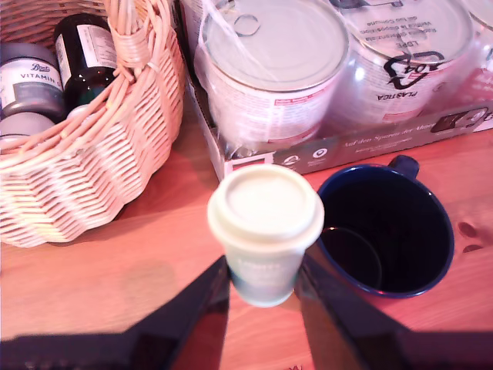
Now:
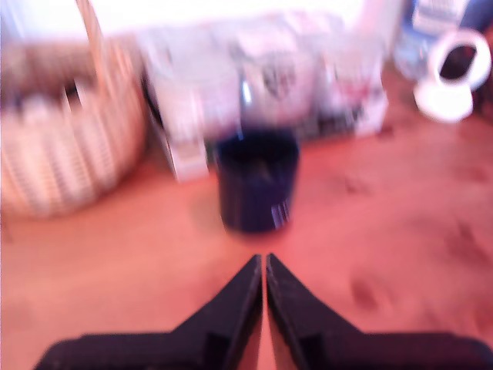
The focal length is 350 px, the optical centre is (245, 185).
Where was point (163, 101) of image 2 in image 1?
[222, 86]
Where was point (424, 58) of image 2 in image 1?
out of view
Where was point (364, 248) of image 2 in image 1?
hidden
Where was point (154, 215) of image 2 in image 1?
[194, 247]
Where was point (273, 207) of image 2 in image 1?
hidden
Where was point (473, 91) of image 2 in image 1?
out of view
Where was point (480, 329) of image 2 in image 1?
out of view
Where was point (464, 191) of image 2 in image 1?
out of view
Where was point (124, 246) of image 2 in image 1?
[154, 301]
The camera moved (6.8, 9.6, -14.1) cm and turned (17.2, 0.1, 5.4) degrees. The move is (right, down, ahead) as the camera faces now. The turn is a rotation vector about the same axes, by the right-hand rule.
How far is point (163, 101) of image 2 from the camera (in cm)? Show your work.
In image 1: (222, 86)
Lens distortion: small
Without the rotation = (222, 86) rotated by (-17.2, -0.1, -5.4) degrees = (218, 196)
Shift in y = 196 - 101 = 95 px
Pixels from centre = 196 - 185 = 11 px
Depth = (focal length * move down - pixels from centre * move ahead) / shift = (350 * 9.6 - 11 * (-14.1)) / 95 = (3360 - (-155.1)) / 95 = 3515.1 / 95 = 37.0 cm
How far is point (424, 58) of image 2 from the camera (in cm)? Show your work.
In image 1: out of view, so can't triangulate
Depth by eye ~ 61.8 cm
